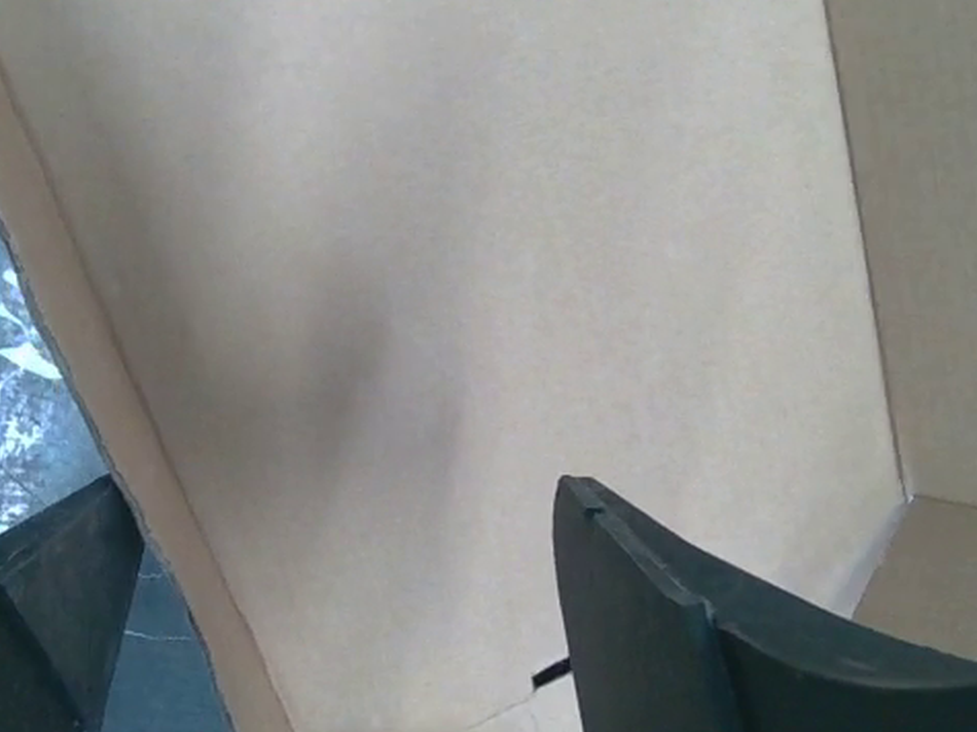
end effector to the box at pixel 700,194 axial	0.09m.
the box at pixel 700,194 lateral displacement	Right: 0.08m.
